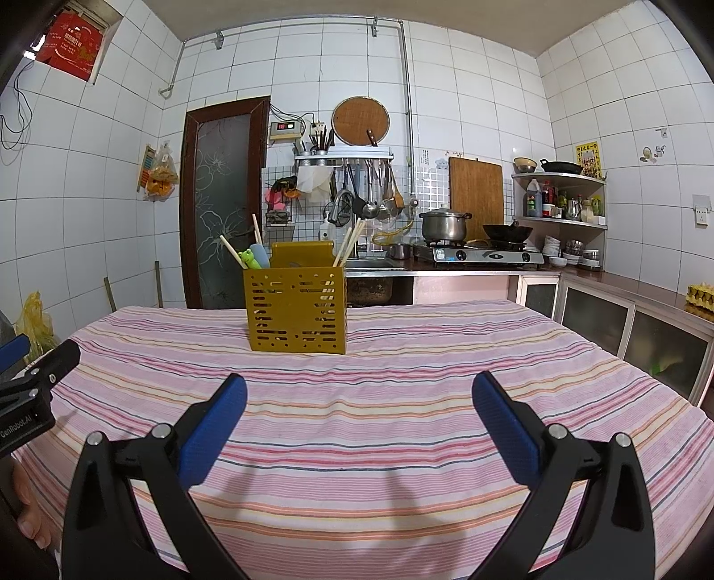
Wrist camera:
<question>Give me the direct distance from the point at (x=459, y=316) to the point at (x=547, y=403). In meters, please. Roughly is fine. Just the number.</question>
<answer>0.32</answer>
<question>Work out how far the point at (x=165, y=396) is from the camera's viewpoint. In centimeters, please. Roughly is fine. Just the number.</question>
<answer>26</answer>
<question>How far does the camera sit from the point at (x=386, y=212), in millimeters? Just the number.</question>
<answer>1615</answer>
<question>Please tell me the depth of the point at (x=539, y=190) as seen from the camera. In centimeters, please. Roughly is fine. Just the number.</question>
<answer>155</answer>
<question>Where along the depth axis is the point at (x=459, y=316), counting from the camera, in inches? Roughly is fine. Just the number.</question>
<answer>21</answer>
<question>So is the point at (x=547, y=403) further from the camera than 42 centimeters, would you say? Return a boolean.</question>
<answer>False</answer>
